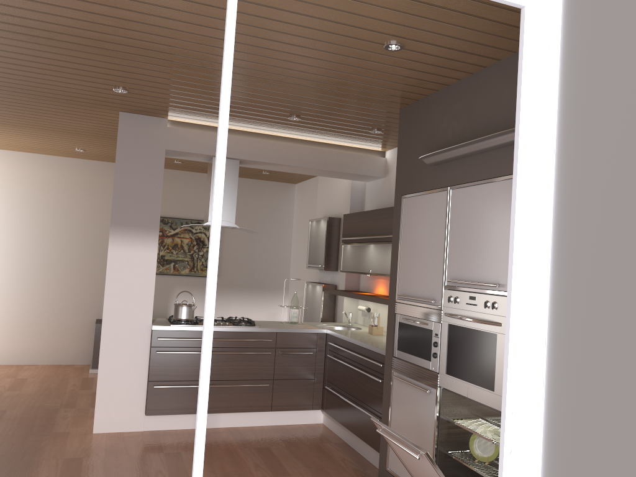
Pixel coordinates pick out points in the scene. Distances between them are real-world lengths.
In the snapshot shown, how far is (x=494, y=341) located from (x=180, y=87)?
8.83 feet

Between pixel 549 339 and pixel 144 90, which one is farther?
pixel 144 90

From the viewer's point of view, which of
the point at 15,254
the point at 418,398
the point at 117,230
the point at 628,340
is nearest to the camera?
the point at 628,340

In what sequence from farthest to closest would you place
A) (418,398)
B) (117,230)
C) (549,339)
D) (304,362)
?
(304,362)
(117,230)
(418,398)
(549,339)

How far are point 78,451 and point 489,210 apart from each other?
3.43 metres

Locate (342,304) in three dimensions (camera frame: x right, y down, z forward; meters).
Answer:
(0.26, 0.71, 5.94)

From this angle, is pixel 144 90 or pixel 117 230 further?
pixel 117 230

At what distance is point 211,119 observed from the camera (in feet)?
15.6

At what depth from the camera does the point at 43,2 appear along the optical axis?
2.68 meters

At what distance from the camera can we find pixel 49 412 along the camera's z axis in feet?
16.6

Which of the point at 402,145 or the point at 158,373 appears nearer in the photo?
the point at 402,145

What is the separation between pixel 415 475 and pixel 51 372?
202 inches

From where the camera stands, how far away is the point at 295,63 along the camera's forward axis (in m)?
3.29

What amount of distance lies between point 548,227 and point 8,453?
402 centimetres

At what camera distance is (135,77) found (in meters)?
3.74

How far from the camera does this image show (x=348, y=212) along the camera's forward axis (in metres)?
5.98

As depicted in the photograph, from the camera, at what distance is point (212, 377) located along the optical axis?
4.83 metres

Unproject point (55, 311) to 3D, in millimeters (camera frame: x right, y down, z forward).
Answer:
(-3400, 946, 7136)

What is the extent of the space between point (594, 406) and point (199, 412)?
139cm

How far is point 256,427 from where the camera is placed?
502 cm

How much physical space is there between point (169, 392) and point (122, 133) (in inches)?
88.6

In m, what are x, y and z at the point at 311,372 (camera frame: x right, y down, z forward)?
(-0.06, 1.26, 5.16)

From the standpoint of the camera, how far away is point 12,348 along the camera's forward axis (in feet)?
22.8
